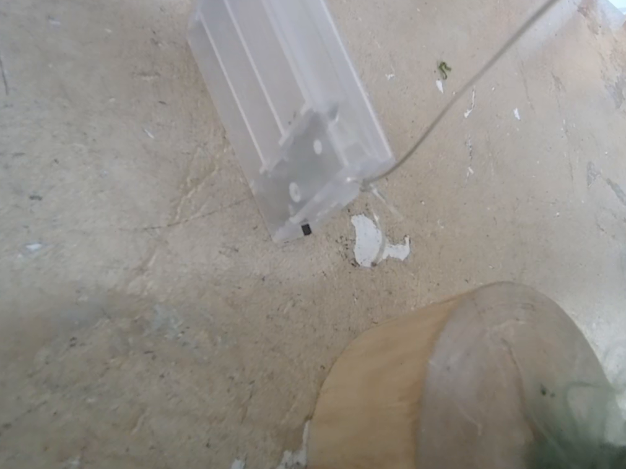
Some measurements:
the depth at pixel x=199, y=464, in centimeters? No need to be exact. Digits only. 11
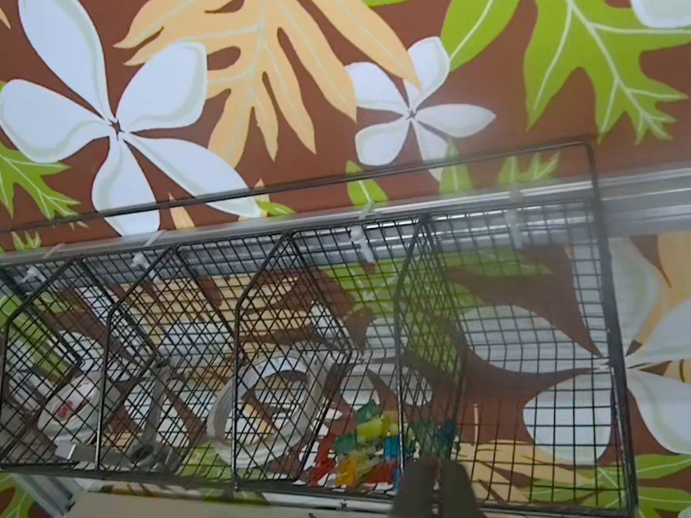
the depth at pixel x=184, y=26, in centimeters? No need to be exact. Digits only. 37
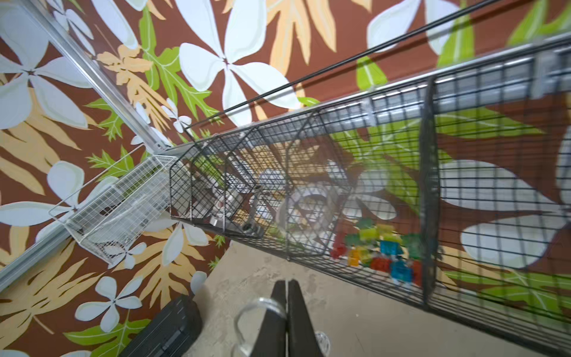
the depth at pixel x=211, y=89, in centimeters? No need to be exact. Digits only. 36
